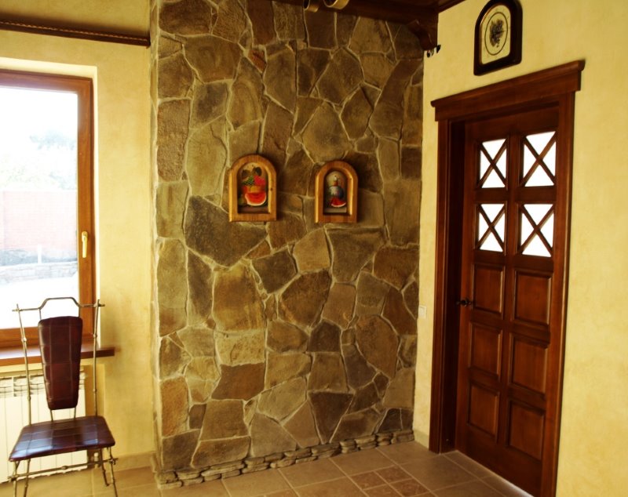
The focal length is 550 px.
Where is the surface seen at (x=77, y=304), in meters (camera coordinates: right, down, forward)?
(-1.34, 0.32, 3.14)

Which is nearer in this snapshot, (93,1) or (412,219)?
(93,1)

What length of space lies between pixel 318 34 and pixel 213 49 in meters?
0.68

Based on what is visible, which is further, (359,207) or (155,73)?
(359,207)

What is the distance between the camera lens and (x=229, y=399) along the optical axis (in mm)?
3336

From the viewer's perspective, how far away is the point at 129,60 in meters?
3.30

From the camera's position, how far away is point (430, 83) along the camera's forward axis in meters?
3.68

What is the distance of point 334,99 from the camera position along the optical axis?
11.5ft

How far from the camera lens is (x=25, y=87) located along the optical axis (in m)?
3.27

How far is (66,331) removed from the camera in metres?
2.99

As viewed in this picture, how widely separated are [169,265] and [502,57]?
2188mm

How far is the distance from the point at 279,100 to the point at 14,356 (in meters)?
2.12

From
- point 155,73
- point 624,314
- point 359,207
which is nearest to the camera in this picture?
point 624,314

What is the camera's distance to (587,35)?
8.52 feet

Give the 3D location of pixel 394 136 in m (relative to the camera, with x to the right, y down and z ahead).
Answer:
(0.54, -0.75, 3.70)

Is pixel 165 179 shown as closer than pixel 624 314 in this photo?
No

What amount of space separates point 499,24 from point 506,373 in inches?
78.6

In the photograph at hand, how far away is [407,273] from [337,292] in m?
0.54

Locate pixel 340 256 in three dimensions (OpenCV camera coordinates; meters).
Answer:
(0.17, 0.05, 3.58)

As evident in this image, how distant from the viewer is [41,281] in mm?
3391

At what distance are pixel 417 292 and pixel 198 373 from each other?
5.14 ft

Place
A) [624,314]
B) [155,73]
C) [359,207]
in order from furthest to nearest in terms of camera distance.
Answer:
[359,207] → [155,73] → [624,314]

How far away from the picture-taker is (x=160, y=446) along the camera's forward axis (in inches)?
126
